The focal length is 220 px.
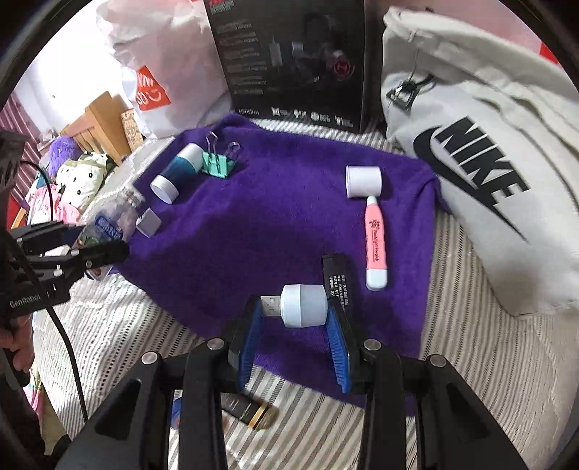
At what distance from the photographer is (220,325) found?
0.533ft

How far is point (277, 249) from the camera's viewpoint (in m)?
0.19

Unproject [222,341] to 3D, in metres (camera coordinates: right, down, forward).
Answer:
(-0.028, 0.037, 0.078)

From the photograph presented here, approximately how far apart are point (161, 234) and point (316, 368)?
20.7 centimetres

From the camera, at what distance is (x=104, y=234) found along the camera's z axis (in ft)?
0.41

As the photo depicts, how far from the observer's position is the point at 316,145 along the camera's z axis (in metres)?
0.22

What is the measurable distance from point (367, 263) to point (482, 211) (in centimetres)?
11.3

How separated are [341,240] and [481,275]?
0.15 meters

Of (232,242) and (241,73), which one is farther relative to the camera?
(241,73)

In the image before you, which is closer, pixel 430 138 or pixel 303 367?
pixel 303 367

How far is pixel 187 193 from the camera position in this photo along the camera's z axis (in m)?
0.24

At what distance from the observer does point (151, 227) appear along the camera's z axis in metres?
0.21

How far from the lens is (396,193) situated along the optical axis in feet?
0.65

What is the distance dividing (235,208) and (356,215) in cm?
12.0

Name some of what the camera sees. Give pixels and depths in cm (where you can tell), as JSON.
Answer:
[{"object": "striped bedding", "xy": [470, 379]}, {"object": "black stick", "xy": [338, 282], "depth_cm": 15.8}, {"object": "brown-gold tube", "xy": [249, 412], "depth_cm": 12.3}, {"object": "small white USB light", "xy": [300, 305], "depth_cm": 10.6}]

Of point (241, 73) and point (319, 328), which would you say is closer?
point (319, 328)

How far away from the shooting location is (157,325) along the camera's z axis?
172 mm

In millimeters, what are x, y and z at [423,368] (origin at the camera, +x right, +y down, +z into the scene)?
(49, 47, 65)
